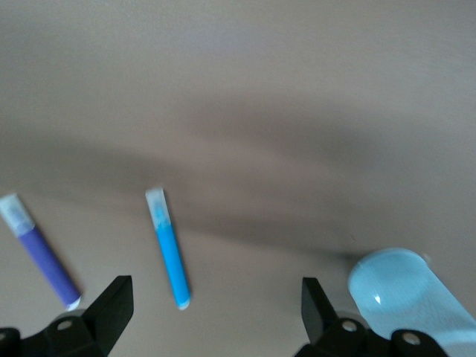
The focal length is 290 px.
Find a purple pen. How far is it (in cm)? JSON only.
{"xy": [17, 219], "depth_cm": 25.7}
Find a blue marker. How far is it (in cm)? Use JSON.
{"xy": [154, 196], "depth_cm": 25.3}
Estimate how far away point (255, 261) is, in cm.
28.5
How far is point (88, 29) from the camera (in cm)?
20.3
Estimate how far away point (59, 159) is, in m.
0.24
